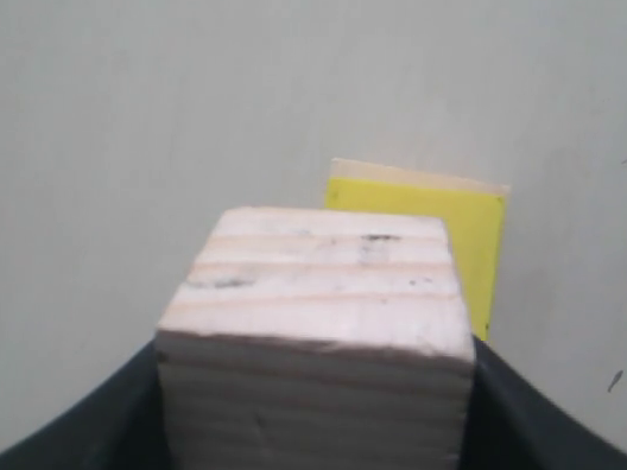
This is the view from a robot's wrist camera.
Quick sanity check: point x=239, y=188 more than 51cm out from the camera? (yes/no)
=> no
Depth estimate for point x=354, y=128, please. Report lengths in cm. Number only.
=> 33.9
Determine whether point x=624, y=51 is positioned at a distance of less than 49cm from the camera. (yes/no)
=> yes
How far off is point x=178, y=323 from whoever took this picture (cm)? Number only.
=> 8.8
Taking point x=615, y=63 as the closer one, how much farther is point x=14, y=61 (cm)? Number only.
=> 7.8
Find the depth of point x=306, y=116. Report lengths in cm. Number only.
=> 34.5
